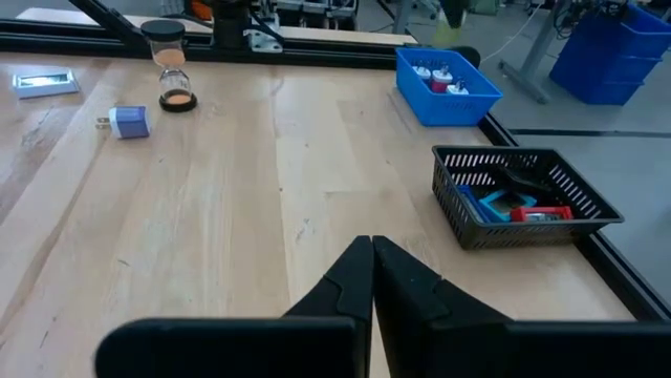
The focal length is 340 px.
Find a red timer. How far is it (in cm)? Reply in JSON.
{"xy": [548, 211], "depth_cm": 34.4}
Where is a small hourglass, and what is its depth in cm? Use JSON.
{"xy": [161, 30], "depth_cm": 37.6}
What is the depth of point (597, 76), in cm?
248.4
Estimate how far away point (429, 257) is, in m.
0.318
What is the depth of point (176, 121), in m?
0.422
